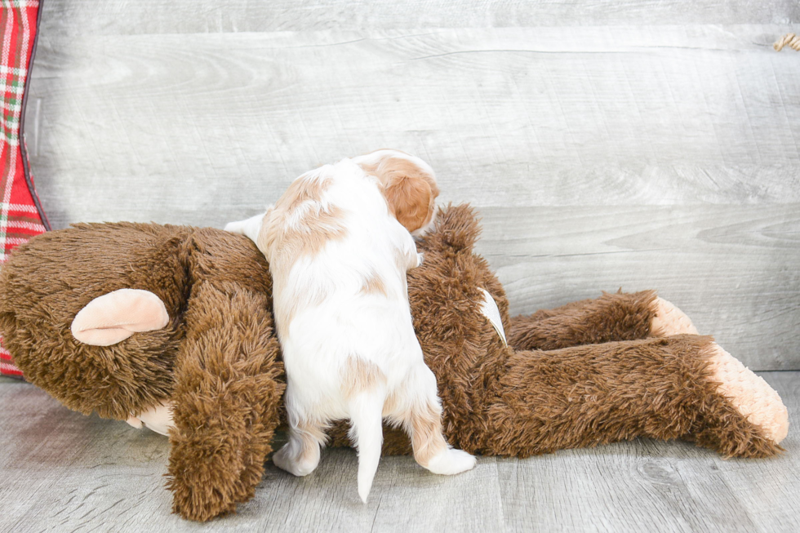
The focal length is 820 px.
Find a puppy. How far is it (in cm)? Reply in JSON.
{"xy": [353, 309], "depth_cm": 62.9}
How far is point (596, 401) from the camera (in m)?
0.696
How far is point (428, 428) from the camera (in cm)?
65.9
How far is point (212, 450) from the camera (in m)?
0.612
